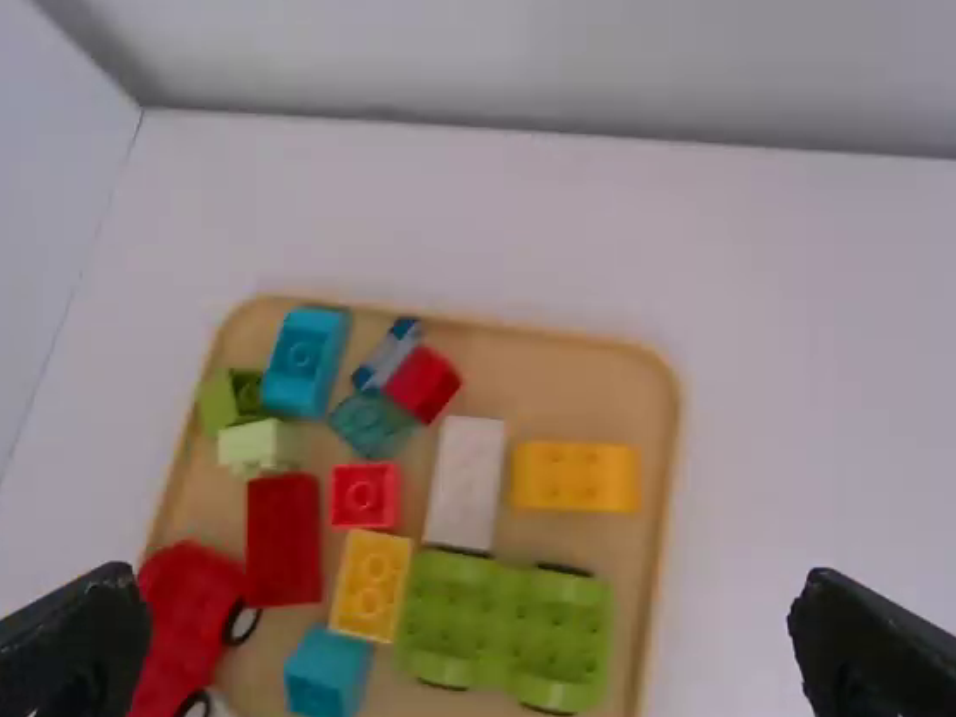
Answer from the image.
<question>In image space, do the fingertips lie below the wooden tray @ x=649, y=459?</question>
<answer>Yes.</answer>
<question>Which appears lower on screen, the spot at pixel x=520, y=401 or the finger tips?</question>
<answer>The finger tips.</answer>
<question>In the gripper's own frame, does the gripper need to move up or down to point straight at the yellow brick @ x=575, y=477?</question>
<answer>Down.</answer>
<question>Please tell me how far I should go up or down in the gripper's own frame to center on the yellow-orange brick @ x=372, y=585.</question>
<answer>Down: 16.5 cm.</answer>
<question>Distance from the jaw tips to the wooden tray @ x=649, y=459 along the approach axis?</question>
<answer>20.7 cm.</answer>
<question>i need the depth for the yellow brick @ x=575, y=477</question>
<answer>31.9 cm.</answer>
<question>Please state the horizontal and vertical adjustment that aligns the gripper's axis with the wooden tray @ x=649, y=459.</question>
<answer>Right: 9.1 cm and down: 11.8 cm.</answer>
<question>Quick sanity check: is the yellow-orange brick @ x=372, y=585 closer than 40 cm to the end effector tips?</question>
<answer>Yes.</answer>
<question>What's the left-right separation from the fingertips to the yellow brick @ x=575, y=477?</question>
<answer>Right: 5.2 cm.</answer>
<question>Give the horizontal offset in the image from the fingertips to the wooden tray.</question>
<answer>Right: 9.1 cm.</answer>
